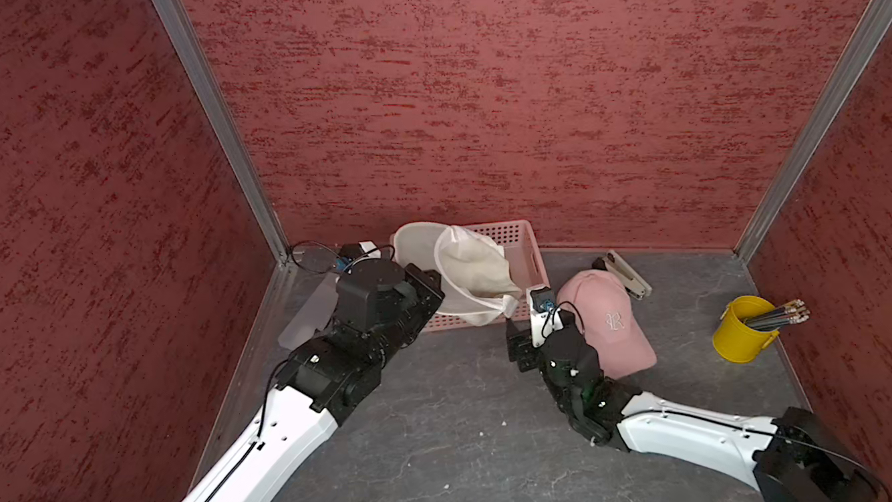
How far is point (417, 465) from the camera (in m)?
0.890
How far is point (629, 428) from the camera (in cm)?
60.3
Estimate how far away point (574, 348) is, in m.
0.636
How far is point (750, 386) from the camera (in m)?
1.007
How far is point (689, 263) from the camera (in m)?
1.218
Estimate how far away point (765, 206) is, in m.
1.138
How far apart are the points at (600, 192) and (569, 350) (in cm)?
61.2
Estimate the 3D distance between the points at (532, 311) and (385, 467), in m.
0.418
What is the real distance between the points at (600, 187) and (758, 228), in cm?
41.8
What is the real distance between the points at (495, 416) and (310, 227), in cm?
68.5
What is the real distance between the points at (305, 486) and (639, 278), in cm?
83.1
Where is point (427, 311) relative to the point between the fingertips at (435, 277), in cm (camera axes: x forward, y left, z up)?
-9.2, 0.1, -4.8
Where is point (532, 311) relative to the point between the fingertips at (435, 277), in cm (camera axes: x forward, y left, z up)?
0.2, -14.5, -5.1
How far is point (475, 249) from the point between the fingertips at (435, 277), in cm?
15.9
